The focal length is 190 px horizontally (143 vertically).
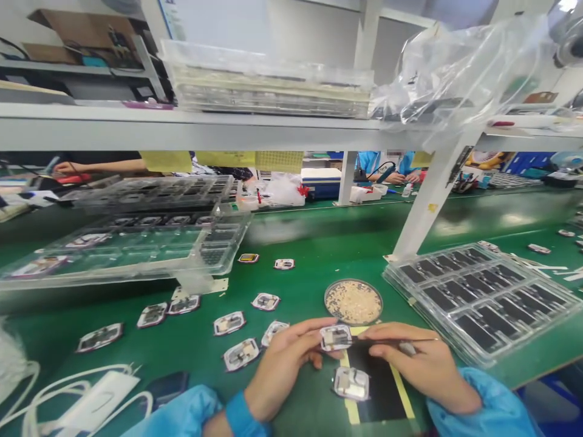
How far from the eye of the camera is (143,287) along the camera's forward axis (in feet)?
1.471

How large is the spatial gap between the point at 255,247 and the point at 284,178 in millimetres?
436

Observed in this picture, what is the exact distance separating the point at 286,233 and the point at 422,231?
437mm

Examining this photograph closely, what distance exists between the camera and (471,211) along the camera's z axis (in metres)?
1.177

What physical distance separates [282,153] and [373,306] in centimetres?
63.6

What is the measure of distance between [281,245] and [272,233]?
0.102m

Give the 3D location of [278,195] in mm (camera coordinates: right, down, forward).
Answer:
(-53, -135, 843)

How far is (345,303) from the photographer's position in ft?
1.202

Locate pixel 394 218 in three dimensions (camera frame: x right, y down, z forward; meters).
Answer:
(0.438, 0.000, 0.742)

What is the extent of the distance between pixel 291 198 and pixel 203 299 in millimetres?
561

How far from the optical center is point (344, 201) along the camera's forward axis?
2.742ft

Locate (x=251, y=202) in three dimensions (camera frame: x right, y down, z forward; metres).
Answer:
(-0.159, -0.090, 0.818)

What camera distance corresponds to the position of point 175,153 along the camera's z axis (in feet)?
2.107

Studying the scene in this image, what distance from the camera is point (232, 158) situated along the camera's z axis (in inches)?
25.84

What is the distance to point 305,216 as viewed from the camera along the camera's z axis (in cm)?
82.4

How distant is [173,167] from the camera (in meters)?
0.670

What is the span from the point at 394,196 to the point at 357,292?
759mm

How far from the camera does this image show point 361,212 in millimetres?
822
